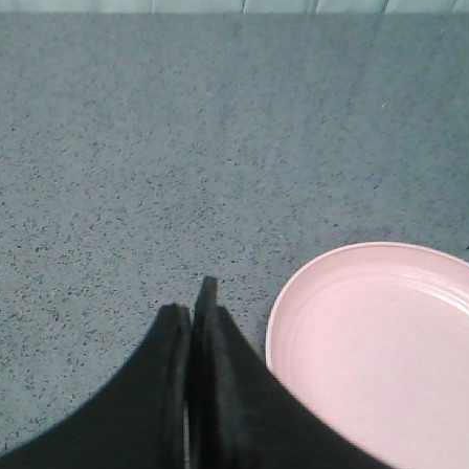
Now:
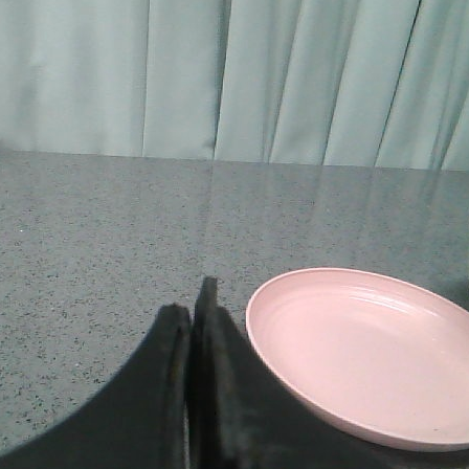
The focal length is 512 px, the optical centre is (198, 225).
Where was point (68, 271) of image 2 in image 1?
[60, 239]
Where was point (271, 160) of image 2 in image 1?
[318, 9]
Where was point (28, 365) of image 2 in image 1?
[15, 402]
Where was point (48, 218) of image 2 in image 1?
[35, 142]
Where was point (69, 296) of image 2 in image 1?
[61, 283]
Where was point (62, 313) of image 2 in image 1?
[53, 313]
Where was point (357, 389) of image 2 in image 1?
[391, 434]
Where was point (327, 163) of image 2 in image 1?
[389, 10]
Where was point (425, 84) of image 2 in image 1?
out of view
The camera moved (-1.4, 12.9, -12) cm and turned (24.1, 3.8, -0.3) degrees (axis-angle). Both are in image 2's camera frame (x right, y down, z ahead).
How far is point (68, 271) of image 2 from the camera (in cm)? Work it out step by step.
Match in image 1: (60, 239)
Lens distortion: small
Without the rotation = (60, 239) rotated by (-24.1, -3.8, 0.3) degrees = (4, 473)
Shift in y = 473 - 271 = 202 px
Pixels from centre = 473 - 225 = 248 px
Depth = (focal length · move down - pixels from centre · move ahead) / shift = (512 · 12.9 - 248 · (-12)) / 202 = (6604.8 - (-2976)) / 202 = 9580.8 / 202 = 47.4 cm
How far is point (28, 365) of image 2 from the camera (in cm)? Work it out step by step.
Match in image 1: (15, 402)
Lens distortion: small
Without the rotation = (15, 402) rotated by (-24.1, -3.8, 0.3) degrees = (-89, 716)
Shift in y = 716 - 365 = 351 px
Pixels from centre = 716 - 225 = 491 px
Depth = (focal length · move down - pixels from centre · move ahead) / shift = (512 · 12.9 - 491 · (-12)) / 351 = (6604.8 - (-5892)) / 351 = 12496.8 / 351 = 35.6 cm
